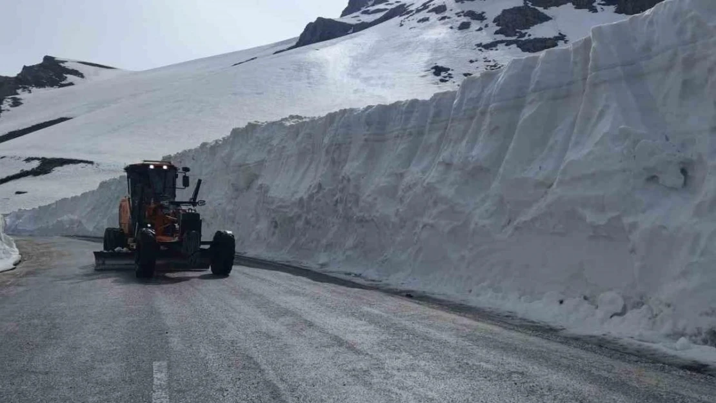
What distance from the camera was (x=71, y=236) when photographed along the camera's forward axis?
3678 centimetres

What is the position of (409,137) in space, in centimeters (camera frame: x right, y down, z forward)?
(138, -172, 1762)

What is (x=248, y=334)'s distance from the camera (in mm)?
7785

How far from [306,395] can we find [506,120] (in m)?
9.47

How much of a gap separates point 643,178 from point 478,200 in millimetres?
4101

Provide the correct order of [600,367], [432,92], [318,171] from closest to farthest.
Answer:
[600,367] → [318,171] → [432,92]

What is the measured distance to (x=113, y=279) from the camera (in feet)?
45.4

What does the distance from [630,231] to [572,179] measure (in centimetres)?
167

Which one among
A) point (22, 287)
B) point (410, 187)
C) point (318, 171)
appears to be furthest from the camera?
point (318, 171)

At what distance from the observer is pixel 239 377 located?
19.5 ft

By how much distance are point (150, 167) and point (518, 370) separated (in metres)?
12.6

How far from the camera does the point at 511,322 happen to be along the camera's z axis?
9.19m

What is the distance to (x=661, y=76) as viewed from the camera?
1006 centimetres

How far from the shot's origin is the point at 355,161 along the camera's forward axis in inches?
770

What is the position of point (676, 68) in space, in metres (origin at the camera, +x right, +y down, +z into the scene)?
(4.73, -1.99, 9.75)

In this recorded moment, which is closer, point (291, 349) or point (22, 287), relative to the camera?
point (291, 349)

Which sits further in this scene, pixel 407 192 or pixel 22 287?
pixel 407 192

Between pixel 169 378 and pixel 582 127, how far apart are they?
8.19 meters

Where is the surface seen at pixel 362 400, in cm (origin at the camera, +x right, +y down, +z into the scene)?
(3, 161, 529)

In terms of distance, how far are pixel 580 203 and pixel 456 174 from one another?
13.9 ft

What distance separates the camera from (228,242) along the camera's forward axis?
14742 mm

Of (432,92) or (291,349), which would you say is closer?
(291,349)

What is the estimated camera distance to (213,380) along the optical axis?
5.83 meters
